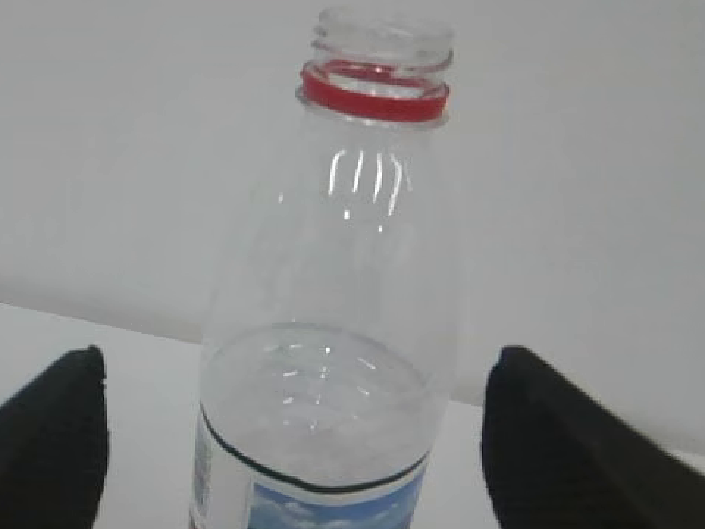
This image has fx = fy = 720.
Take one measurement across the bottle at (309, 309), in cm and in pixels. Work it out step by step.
Actual span ≈ 13.8 cm
Edges: (214, 302), (455, 320)
Apparent span = √((455 − 214)² + (320 − 302)²) = 242 px
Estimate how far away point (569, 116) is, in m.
0.344
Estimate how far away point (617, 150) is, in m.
0.347
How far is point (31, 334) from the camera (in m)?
0.406
